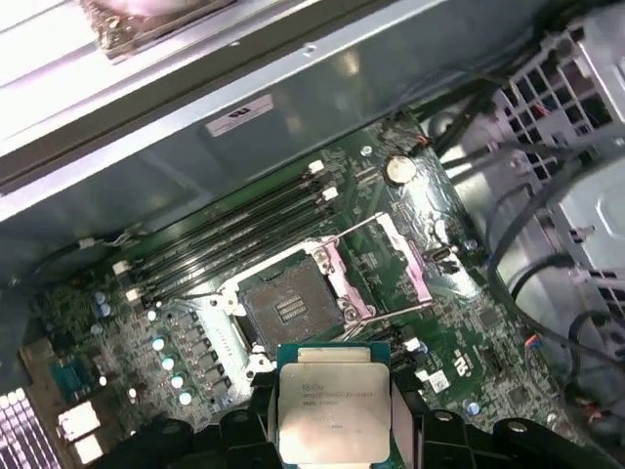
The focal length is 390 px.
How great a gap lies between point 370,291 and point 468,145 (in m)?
0.138

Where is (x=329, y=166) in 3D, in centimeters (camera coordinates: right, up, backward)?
(1.2, 5.3, -28.0)

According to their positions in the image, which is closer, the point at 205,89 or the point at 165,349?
the point at 205,89

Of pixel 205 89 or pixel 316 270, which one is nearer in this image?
pixel 205 89

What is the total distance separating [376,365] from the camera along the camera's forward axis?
14.6cm

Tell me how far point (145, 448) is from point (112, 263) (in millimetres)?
213

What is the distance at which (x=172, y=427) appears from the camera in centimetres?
10.4

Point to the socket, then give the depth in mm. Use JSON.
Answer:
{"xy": [290, 306], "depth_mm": 272}

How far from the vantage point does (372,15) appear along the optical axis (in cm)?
13.1

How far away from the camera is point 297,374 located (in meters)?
0.145

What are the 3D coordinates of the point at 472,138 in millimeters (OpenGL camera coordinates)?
(125, 79, -300)

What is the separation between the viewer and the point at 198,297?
0.895ft

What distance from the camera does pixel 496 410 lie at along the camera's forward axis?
10.76 inches

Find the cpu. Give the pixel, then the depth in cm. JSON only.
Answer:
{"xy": [334, 405], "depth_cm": 14.4}

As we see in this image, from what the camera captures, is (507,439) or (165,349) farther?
(165,349)

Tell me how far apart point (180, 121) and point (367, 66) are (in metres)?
0.088

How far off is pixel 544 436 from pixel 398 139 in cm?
22.2

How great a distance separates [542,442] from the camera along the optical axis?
96 millimetres

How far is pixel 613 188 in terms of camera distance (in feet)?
0.650
